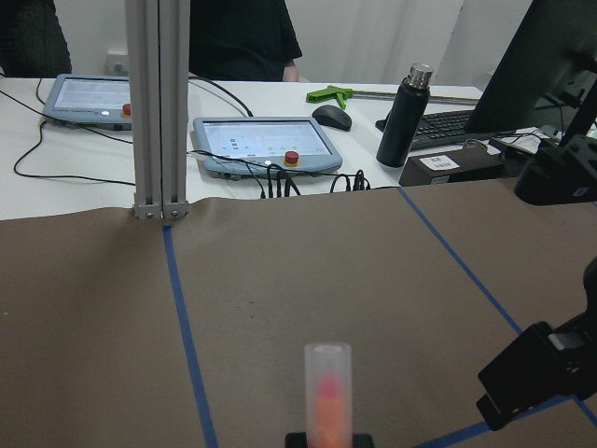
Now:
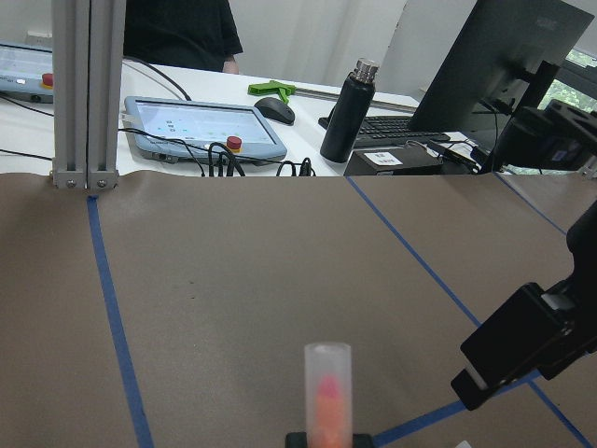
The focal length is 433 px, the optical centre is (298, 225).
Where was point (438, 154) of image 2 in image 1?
[500, 152]
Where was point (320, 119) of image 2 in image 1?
[377, 122]
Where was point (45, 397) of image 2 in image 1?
[134, 405]
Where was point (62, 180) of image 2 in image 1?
[142, 213]
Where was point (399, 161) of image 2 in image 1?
[456, 164]
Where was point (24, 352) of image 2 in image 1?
[117, 367]
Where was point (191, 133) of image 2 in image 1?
[253, 150]
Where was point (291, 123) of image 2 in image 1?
[348, 129]
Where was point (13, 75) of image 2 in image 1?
[98, 107]
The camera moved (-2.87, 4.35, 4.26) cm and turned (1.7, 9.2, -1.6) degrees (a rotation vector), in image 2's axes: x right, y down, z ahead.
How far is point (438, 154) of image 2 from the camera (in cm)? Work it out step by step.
Same point in image 1: (500, 152)
Lens distortion: small
Corrected for the turn = (500, 152) rotated by (-1.7, -9.2, 1.6) degrees = (422, 173)
Disparity in y = 173 − 154 = 19 px
Pixels from centre = 173 − 225 = -52 px
Depth = (focal length × move down − pixels from centre × move ahead) ÷ disparity = (433 × 4.35 − (-52) × 4.26) ÷ 19 = (1883.55 − (-221.52)) ÷ 19 = 2105.07 ÷ 19 = 110.8 cm
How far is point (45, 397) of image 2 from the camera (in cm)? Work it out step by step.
Same point in image 1: (134, 405)
Lens distortion: small
Corrected for the turn = (134, 405) rotated by (-1.7, -9.2, 1.6) degrees = (40, 429)
Disparity in y = 429 − 397 = 32 px
Pixels from centre = 429 − 225 = 204 px
Depth = (focal length × move down − pixels from centre × move ahead) ÷ disparity = (433 × 4.35 − 204 × 4.26) ÷ 32 = (1883.55 − 869.04) ÷ 32 = 1014.51 ÷ 32 = 31.7 cm
